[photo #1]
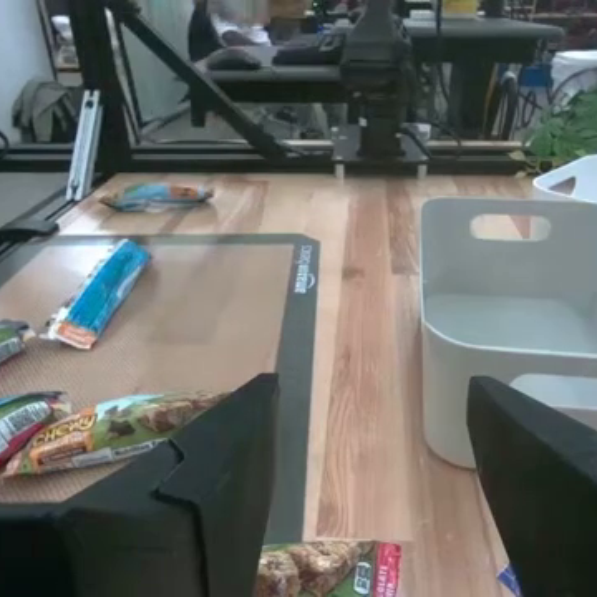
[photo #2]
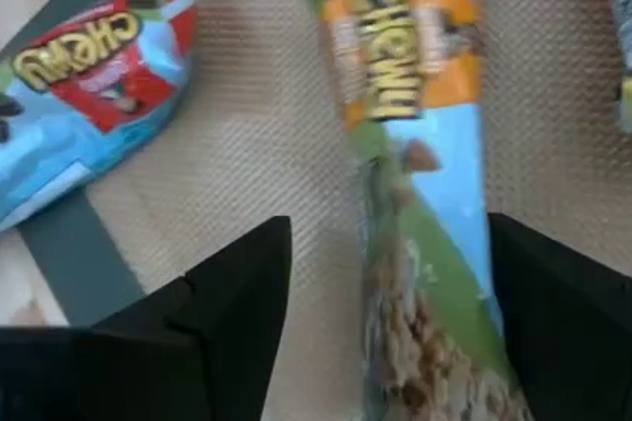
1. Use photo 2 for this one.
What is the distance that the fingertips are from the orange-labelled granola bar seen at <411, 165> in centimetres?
2.5
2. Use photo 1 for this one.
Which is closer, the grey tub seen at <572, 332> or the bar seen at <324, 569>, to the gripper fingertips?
bar
